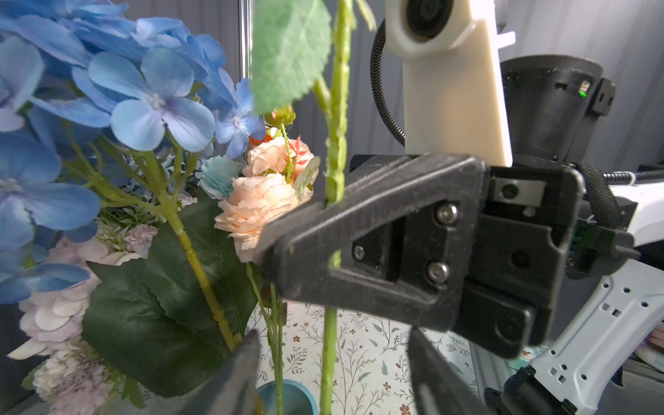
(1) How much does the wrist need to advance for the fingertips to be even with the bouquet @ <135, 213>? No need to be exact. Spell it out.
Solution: Fifteen centimetres.
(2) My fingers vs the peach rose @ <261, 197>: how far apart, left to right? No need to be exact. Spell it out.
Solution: Left five centimetres.
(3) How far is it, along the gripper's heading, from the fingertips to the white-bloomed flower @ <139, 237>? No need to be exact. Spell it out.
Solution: Fourteen centimetres.
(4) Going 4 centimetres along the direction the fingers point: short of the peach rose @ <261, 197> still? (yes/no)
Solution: Yes.
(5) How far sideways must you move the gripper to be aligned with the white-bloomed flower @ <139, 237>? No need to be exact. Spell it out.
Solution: Left twenty centimetres.
